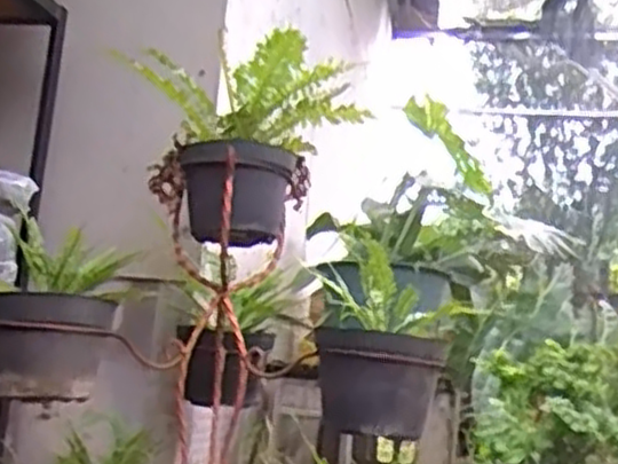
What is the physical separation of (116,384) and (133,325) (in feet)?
0.332

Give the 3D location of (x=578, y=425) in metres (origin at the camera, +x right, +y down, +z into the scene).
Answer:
(0.457, 0.328, 1.451)

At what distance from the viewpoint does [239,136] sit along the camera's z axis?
1.268 m

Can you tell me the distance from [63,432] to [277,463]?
487 mm

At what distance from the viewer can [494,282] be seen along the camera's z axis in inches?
102.06

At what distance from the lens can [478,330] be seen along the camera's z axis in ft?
8.376

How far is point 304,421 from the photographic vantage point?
1815mm

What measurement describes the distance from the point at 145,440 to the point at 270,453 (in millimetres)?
503

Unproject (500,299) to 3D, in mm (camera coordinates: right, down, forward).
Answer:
(582, 205, 2591)

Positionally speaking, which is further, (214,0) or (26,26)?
(214,0)

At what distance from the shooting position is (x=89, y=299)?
3.488 ft

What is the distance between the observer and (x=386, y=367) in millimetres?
1068

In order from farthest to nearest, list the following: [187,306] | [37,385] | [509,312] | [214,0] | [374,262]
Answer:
[509,312], [214,0], [187,306], [374,262], [37,385]

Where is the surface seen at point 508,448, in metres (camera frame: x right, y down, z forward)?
(0.361, 0.391, 1.544)

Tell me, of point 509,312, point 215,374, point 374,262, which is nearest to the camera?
point 374,262

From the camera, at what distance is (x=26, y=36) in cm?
156.2

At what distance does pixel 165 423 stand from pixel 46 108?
646 mm

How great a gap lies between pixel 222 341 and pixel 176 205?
21.9 cm

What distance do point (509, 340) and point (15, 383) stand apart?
189.1cm

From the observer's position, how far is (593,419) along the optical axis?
4.843 ft

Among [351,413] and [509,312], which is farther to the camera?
[509,312]

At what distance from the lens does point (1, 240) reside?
4.465ft

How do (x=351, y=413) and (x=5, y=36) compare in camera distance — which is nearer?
(x=351, y=413)
